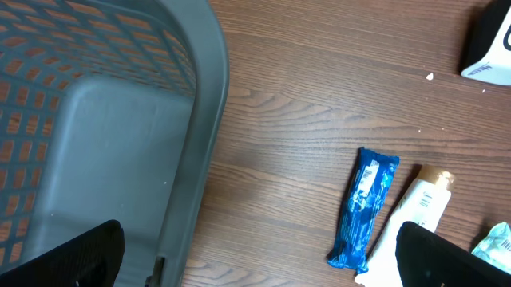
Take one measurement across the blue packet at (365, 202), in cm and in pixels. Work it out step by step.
Actual size ≈ 17.8 cm
Endpoints: (347, 267), (380, 154)
Size in the image = √((380 − 347)² + (267 − 154)²) = 118 px
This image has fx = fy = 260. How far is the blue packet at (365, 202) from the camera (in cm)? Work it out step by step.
Distance from the camera = focal length × actual size ÷ size in the image = 260 × 17.8 ÷ 118 = 39.2 cm
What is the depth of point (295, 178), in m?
0.413
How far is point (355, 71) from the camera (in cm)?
41.4
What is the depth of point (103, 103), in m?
0.411
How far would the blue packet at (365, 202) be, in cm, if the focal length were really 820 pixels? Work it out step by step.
Distance from the camera = focal length × actual size ÷ size in the image = 820 × 17.8 ÷ 118 = 123.7 cm
